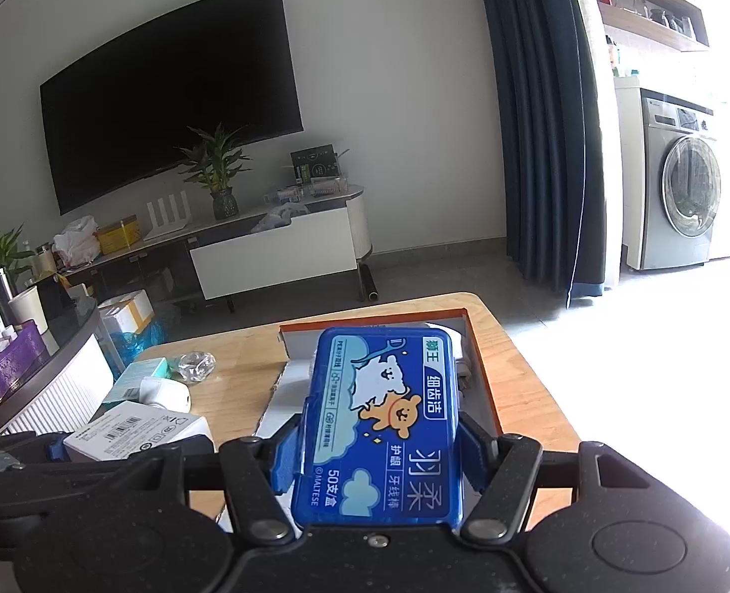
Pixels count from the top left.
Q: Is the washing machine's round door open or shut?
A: Shut
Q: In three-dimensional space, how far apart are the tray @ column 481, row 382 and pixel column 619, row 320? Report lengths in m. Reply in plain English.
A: ~1.12m
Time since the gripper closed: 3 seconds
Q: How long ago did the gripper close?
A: 3 seconds ago
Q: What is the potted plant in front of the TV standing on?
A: The TV cabinet
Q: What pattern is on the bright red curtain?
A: The curtain is dark blue and looks plain.
